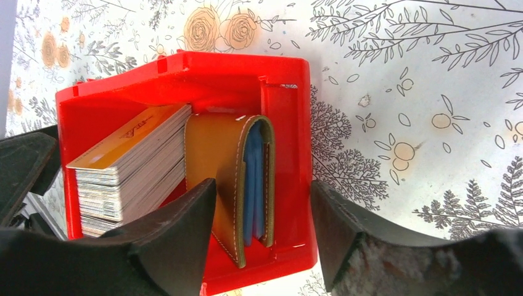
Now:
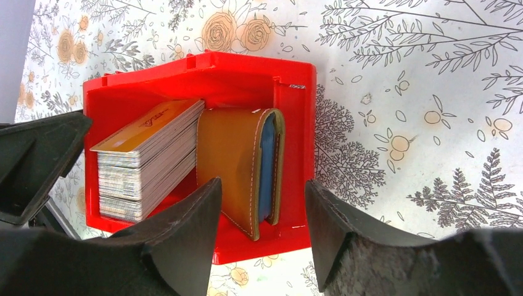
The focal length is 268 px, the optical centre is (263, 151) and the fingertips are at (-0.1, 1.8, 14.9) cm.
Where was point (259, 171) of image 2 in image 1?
[243, 189]
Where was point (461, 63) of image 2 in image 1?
[474, 57]
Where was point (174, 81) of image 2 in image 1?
[149, 87]
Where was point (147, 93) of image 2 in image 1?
[125, 101]
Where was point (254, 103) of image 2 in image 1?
[244, 108]
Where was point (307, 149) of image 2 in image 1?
[303, 156]
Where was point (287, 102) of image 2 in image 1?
[276, 105]
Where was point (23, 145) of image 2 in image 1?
out of view
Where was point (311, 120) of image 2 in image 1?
[305, 124]
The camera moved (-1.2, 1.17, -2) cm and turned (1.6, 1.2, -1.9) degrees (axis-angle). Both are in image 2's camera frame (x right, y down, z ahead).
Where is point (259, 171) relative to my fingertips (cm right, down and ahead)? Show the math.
Same point in image 1: (243, 189)
Lens distortion: small
Without the rotation = (243, 189) rotated by (-1.6, -1.2, 1.9) degrees = (236, 196)
Shift in y = 196 - 171 = 25 px
Pixels from centre = 196 - 151 = 45 px
Depth = (focal length * move down - pixels from centre * move ahead) / shift = (268 * 1.17 - 45 * (-2)) / 25 = (313.56 - (-90)) / 25 = 403.56 / 25 = 16.1 cm
Right of the camera = (x - centre x) * depth / focal length = (259 - 263) * 16.1 / 268 = -0.2 cm
Down from the camera = (y - centre y) * depth / focal length = (171 - 151) * 16.1 / 268 = 1.2 cm
From the fingertips = (right, down, depth) - fingertips = (-0.2, 1.2, 16.1) - (-0.1, 1.8, 14.9) = (-0.1, -0.6, 1.2) cm
Between the fingers? maybe
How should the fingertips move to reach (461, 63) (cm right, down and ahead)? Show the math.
Same point in image 1: (474, 57)
Lens distortion: small
Without the rotation = (474, 57) rotated by (-1.6, -1.2, 1.9) degrees = (466, 74)
Shift in y = 74 - 63 = 11 px
Pixels from centre = 74 - 151 = -77 px
Depth = (focal length * move down - pixels from centre * move ahead) / shift = (268 * 1.17 - (-77) * (-2)) / 11 = (313.56 - 154) / 11 = 159.56 / 11 = 14.5 cm
Right of the camera = (x - centre x) * depth / focal length = (461 - 263) * 14.5 / 268 = 10.7 cm
Down from the camera = (y - centre y) * depth / focal length = (63 - 151) * 14.5 / 268 = -4.8 cm
From the fingertips = (right, down, depth) - fingertips = (10.7, -4.8, 14.5) - (-0.1, 1.8, 14.9) = (10.8, -6.6, -0.4) cm
Between the fingers? no
